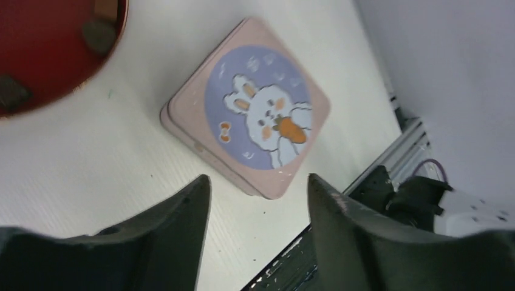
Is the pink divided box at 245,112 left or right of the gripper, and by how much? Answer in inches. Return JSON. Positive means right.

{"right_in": -0.7}

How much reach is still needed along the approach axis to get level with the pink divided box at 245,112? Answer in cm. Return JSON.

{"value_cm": 15.7}

